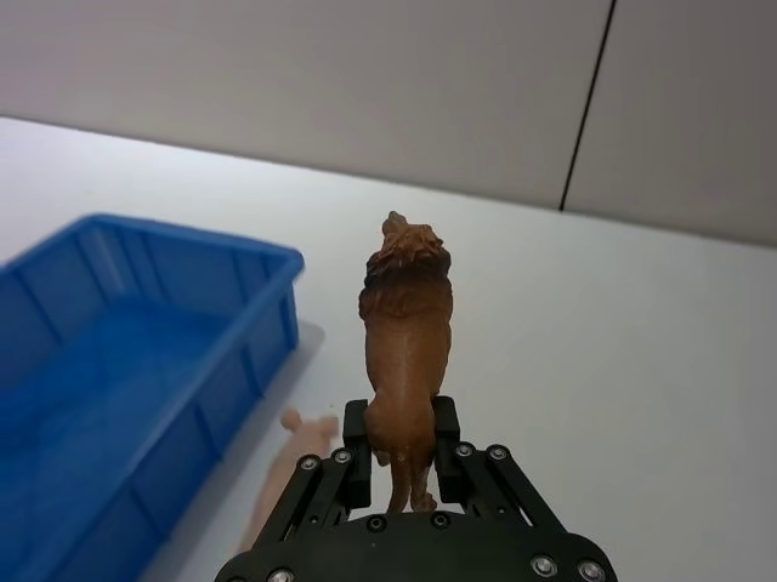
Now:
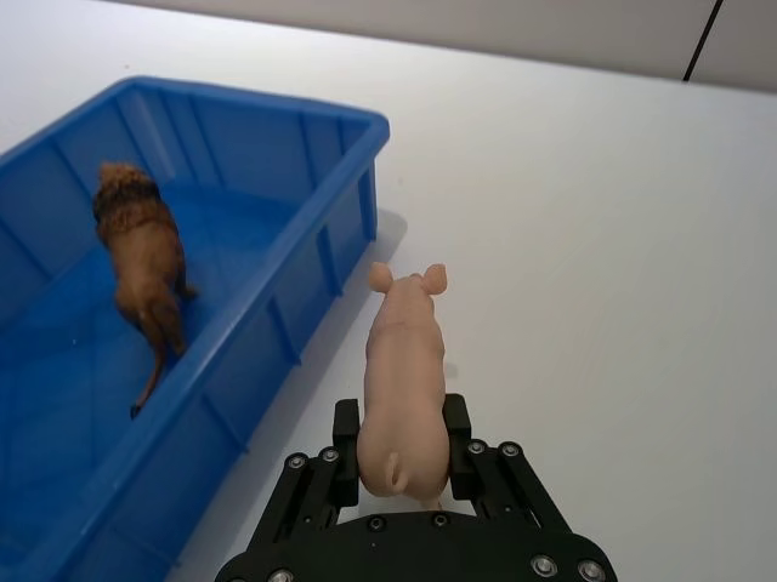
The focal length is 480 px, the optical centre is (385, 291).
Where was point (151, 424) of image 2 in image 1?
[86, 513]
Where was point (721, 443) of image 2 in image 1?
[564, 512]
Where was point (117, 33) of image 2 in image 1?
[82, 162]
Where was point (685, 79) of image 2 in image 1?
[561, 208]
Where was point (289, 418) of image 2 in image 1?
[210, 509]
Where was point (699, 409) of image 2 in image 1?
[550, 484]
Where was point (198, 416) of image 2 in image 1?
[127, 506]
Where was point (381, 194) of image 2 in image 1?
[305, 308]
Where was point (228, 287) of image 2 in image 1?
[166, 394]
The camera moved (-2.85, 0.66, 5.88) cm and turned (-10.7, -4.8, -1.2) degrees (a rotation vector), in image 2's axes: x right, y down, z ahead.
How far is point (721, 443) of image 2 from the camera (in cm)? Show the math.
Match in image 1: (564, 512)
Lens distortion: small
Corrected for the turn = (564, 512) rotated by (10.7, 4.8, 1.2) degrees = (594, 420)
Shift in x = 594 - 721 = -127 px
Pixels from centre = 594 - 385 = 209 px
Depth = (focal length × move right - pixels from centre × move ahead) / shift = (480 × (-2.85) - 209 × 5.88) / (-127) = (-1368 - 1228.92) / (-127) = -2596.92 / (-127) = 20.4 cm
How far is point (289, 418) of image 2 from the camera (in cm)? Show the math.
Match in image 1: (210, 509)
Lens distortion: small
Corrected for the turn = (210, 509) rotated by (10.7, 4.8, 1.2) degrees = (260, 401)
Shift in x = 260 - 289 = -29 px
Pixels from centre = 260 - 385 = -125 px
Depth = (focal length × move right - pixels from centre × move ahead) / shift = (480 × (-2.85) - (-125) × 5.88) / (-29) = (-1368 - (-735)) / (-29) = -633 / (-29) = 21.8 cm
